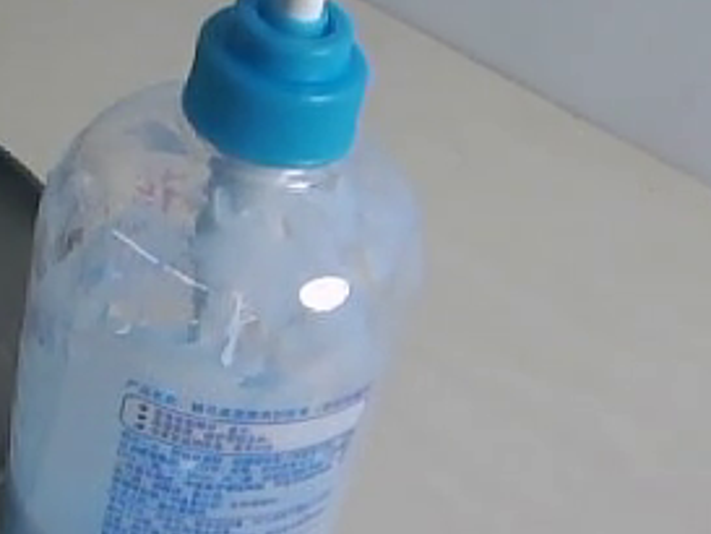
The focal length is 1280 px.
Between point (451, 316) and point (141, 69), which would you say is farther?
point (141, 69)

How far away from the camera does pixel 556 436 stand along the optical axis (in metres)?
0.498

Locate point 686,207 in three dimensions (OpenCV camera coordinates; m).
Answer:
(0.164, -0.029, 0.643)

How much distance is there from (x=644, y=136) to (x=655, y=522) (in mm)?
258

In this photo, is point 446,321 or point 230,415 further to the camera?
point 446,321

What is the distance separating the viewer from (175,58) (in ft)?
2.067

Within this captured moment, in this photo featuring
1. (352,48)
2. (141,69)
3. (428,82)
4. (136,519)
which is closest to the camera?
(352,48)

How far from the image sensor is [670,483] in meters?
0.493

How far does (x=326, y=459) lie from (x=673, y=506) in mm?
242

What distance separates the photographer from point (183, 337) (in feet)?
0.832

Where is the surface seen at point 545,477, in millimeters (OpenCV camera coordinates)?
(71, 79, 479)

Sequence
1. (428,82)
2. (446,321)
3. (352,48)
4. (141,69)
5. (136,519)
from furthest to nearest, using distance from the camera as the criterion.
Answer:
(428,82), (141,69), (446,321), (136,519), (352,48)

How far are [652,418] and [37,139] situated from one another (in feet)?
0.933

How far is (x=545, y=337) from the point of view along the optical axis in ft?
1.773

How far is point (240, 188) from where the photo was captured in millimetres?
255

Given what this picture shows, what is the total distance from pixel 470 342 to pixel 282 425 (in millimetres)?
269

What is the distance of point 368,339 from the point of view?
0.887ft

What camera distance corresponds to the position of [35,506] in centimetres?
30.2

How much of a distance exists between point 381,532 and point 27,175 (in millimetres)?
205

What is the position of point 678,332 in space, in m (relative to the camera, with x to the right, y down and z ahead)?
(0.142, 0.029, 0.566)

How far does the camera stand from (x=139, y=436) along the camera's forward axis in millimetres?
266

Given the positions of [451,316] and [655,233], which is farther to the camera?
[655,233]

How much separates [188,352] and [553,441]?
26.9cm
